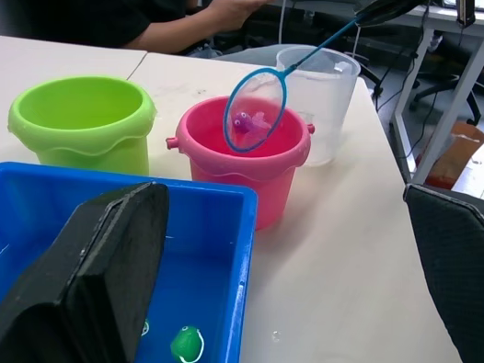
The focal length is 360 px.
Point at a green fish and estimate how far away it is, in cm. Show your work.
Location: (188, 345)
Edge pixels: (170, 345), (203, 345)
Span in the image = 203 - 170 = 33 px
Physical span: about 2.0 cm
Depth = focal length * physical span / span in the image = 360 * 2.0 / 33 = 21.8 cm
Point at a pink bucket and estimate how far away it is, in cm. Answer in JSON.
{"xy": [265, 170], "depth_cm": 27.4}
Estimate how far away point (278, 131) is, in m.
0.336
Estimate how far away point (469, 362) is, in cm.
7.3
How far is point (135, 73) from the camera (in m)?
0.581
